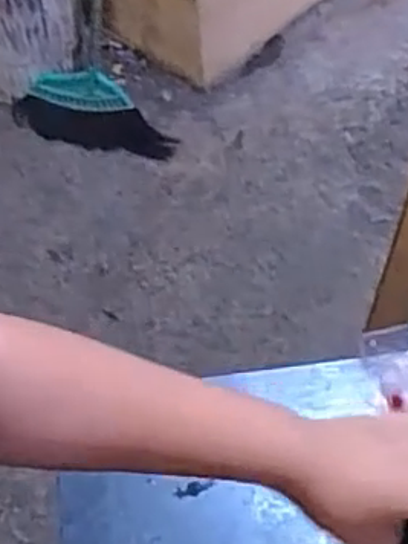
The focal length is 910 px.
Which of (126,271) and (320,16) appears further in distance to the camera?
(320,16)

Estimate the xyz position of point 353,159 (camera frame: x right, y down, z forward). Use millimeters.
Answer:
(280, -210, 1685)

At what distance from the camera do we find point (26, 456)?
1.612 ft

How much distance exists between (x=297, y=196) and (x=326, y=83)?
270 mm

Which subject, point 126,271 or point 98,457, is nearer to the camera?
point 98,457

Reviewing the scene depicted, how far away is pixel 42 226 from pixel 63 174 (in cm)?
11.0

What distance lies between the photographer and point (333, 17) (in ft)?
5.94

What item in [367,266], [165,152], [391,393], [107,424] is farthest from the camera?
[165,152]

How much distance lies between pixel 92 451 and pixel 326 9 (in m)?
1.49

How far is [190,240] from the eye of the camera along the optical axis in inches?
63.57

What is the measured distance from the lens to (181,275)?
1.61m

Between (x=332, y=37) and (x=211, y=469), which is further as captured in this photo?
(x=332, y=37)

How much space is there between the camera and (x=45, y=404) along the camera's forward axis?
477 mm

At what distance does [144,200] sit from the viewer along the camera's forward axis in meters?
1.65

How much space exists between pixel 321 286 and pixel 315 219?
0.15 m

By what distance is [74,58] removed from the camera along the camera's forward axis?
1694 mm

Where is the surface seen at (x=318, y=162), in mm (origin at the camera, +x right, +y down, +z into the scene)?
(215, -205, 1689)

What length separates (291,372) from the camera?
76.8cm

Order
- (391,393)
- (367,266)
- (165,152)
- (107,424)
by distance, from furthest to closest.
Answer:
(165,152), (367,266), (391,393), (107,424)

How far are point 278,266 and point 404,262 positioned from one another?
760 mm

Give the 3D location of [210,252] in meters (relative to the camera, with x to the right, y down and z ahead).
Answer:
(0.011, -0.034, 1.607)

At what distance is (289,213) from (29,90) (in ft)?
1.84

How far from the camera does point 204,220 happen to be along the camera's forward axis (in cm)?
162.9
